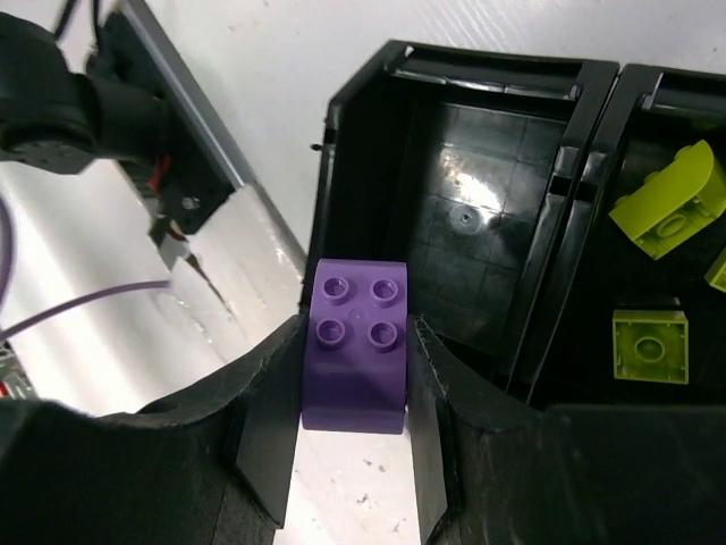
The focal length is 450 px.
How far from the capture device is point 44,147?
0.935 ft

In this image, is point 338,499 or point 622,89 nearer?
point 622,89

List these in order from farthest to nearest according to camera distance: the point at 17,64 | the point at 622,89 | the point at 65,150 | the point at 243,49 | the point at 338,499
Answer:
the point at 338,499
the point at 243,49
the point at 65,150
the point at 17,64
the point at 622,89

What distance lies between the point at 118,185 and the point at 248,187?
185 millimetres

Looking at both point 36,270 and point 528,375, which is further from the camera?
point 36,270

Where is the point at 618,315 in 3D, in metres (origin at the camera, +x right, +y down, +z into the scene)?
(0.126, 0.023, 0.227)

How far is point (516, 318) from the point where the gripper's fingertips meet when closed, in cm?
8.1

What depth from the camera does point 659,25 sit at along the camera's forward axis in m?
0.210

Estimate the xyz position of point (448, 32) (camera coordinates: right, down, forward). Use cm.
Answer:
(4.5, -13.9, 25.9)

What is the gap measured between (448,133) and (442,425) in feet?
0.743

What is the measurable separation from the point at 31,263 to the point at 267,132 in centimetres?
43.4

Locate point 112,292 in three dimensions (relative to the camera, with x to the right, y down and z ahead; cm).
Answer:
(-25.2, 2.2, 43.0)

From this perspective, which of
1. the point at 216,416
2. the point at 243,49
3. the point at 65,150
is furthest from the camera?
the point at 243,49

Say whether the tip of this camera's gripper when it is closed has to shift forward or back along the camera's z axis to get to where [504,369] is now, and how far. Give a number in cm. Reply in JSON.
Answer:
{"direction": "forward", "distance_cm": 5.1}

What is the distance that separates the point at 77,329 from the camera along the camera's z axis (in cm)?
54.3

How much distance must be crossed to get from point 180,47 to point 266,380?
1.217ft

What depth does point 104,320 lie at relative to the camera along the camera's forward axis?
50.8 centimetres

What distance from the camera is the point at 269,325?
1.219ft

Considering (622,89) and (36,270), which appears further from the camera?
(36,270)

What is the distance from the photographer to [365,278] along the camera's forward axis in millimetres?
152

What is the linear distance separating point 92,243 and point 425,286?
40.1cm

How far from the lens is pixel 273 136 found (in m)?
0.336

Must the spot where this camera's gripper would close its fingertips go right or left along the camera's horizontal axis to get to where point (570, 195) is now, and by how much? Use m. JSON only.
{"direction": "right", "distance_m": 0.082}

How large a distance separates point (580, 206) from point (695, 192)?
0.058m

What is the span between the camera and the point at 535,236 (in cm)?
18.2

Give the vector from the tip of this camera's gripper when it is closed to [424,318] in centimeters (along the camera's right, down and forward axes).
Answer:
(4.0, 1.3, 14.5)

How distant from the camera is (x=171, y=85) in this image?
0.362m
